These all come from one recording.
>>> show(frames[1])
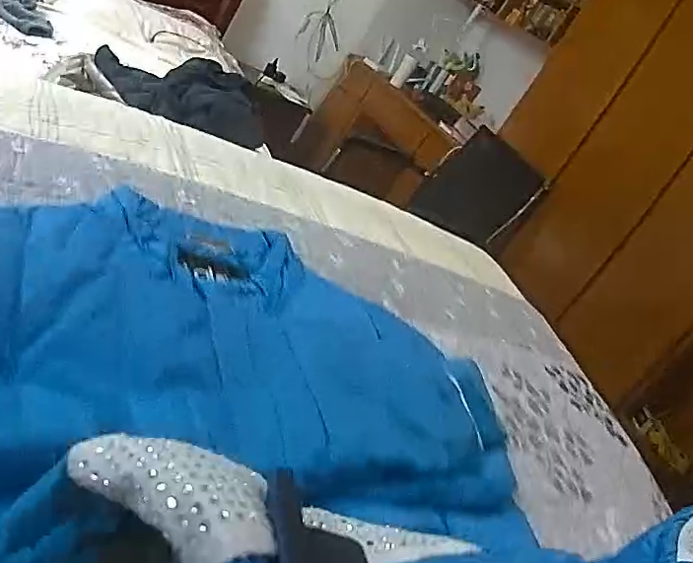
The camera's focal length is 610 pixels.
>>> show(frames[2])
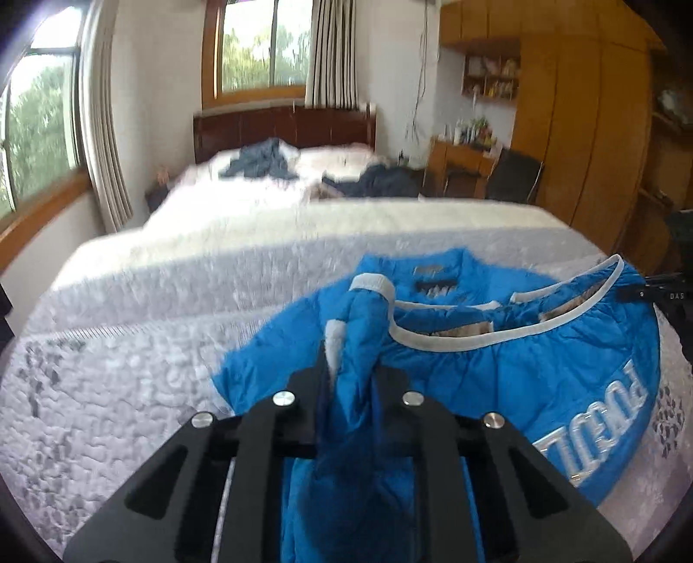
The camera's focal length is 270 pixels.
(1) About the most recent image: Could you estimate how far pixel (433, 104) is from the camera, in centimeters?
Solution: 230
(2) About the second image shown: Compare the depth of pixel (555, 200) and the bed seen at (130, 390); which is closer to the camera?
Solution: bed seen at (130, 390)
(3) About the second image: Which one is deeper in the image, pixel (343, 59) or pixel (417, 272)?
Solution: pixel (343, 59)
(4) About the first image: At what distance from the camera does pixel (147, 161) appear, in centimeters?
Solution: 60
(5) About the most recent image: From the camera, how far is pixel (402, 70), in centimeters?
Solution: 202
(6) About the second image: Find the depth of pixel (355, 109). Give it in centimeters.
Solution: 214
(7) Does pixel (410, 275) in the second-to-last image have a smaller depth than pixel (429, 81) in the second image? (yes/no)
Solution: yes
